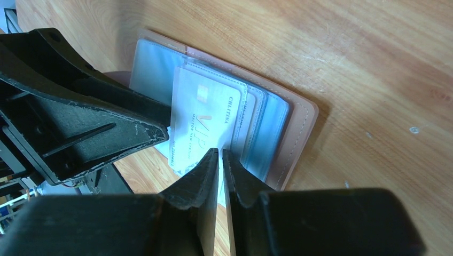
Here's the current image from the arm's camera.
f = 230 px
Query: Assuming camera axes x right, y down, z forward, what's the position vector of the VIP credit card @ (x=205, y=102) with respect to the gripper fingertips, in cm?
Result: -0.6, -3.3, -0.2
